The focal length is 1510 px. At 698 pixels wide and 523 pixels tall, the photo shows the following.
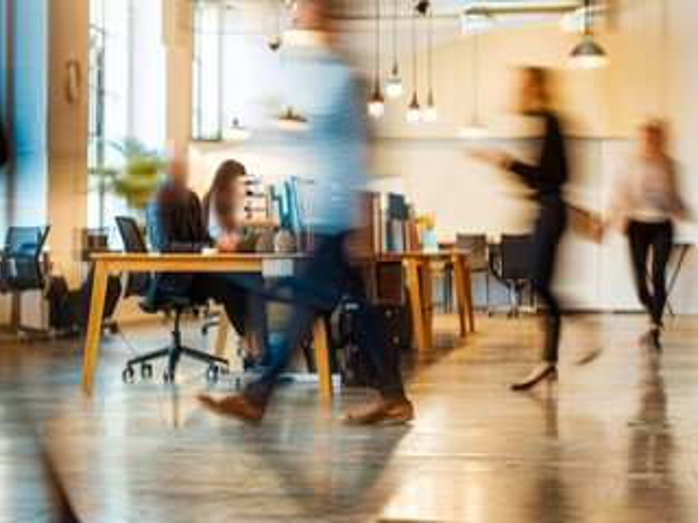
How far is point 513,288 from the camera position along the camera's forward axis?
1465cm

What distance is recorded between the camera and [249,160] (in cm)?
1545

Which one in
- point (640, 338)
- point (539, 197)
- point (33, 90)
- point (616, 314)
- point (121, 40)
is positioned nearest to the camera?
point (33, 90)

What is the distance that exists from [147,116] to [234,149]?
6.19m

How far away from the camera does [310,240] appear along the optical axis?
506 cm

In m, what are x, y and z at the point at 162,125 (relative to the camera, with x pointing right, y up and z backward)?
(-1.22, 0.89, -9.85)

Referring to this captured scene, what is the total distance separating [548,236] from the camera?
21.1 ft

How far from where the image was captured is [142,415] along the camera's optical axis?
5541mm

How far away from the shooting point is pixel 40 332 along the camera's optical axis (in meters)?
9.86

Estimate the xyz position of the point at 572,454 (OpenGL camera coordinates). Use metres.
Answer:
(0.66, -0.57, -4.46)

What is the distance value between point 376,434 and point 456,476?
94 centimetres

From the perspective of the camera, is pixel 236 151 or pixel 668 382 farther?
pixel 236 151

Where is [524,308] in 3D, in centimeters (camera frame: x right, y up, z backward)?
(175, -47, -1501)

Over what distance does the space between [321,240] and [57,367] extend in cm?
325

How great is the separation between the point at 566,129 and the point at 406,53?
1080 centimetres

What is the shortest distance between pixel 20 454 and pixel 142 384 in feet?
11.4

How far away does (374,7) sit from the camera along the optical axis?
53.2 ft

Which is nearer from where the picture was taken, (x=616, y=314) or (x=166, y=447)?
(x=166, y=447)

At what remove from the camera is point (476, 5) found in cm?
1680

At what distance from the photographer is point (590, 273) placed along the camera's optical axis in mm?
15553

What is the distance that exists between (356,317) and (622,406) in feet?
3.76

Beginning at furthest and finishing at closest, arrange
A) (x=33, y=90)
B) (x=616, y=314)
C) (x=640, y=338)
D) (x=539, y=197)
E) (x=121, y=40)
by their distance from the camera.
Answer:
(x=616, y=314) > (x=640, y=338) > (x=539, y=197) > (x=121, y=40) > (x=33, y=90)

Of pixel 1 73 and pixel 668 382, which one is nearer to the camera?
pixel 1 73
